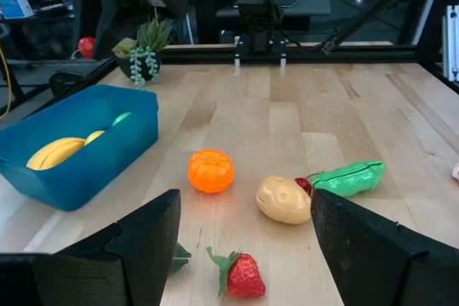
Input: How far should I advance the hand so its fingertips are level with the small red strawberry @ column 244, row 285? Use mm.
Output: 63 millimeters forward.
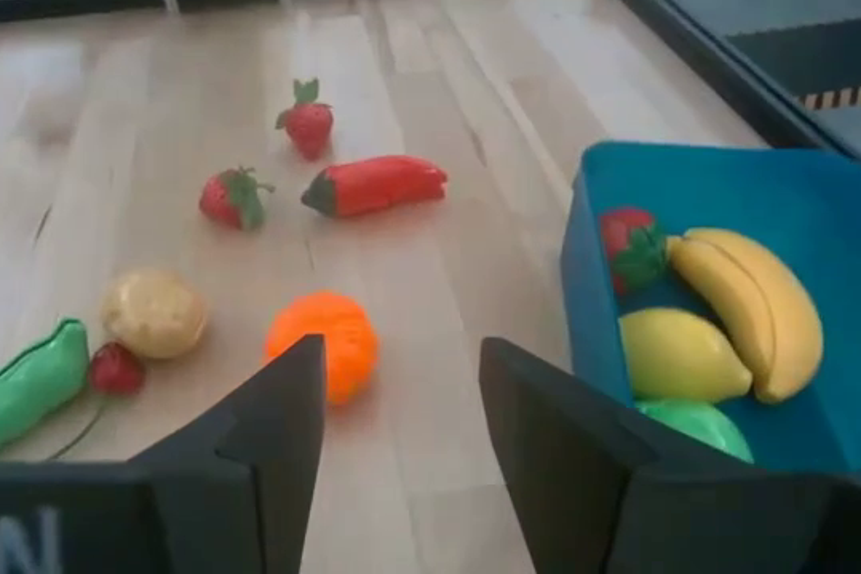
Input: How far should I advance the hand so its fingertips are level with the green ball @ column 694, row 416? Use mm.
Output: 64 millimeters forward.
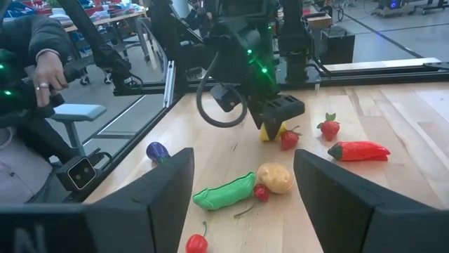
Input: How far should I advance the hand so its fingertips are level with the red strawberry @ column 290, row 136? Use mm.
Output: 283 millimeters forward.
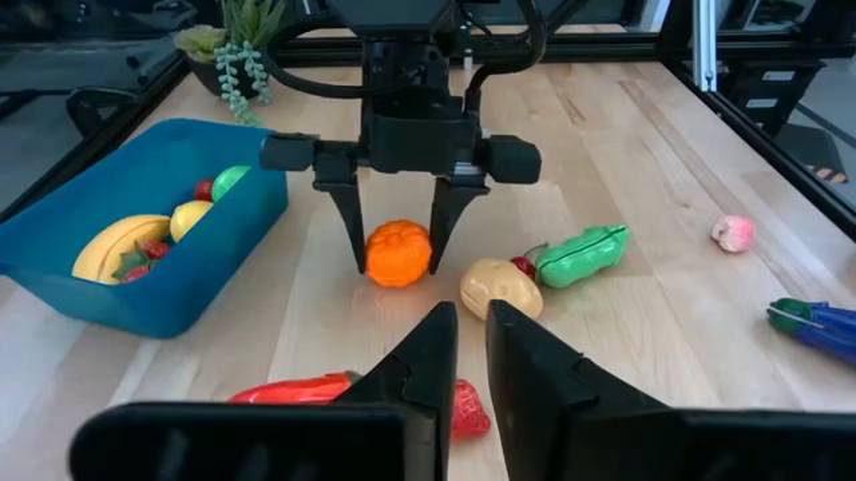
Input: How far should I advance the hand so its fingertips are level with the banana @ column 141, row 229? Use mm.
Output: 224 millimeters forward.
